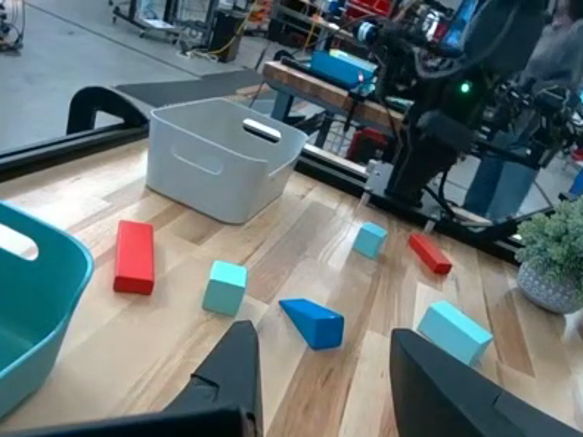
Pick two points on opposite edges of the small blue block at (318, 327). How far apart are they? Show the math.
True size ≈ 5.2 cm
Opposite edges: (287, 314), (341, 337)
Size in pixels = sqrt((341 - 287)^2 + (337 - 314)^2) = 59 px
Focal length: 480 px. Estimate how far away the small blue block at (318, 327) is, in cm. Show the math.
Depth = focal length * true size / size in pixels = 480 * 5.2 / 59 = 42.3 cm
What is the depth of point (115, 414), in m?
0.277
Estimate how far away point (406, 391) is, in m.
0.087
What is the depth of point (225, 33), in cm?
477.0
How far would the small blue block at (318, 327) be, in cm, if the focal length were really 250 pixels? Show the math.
Depth = focal length * true size / size in pixels = 250 * 5.2 / 59 = 22.0 cm
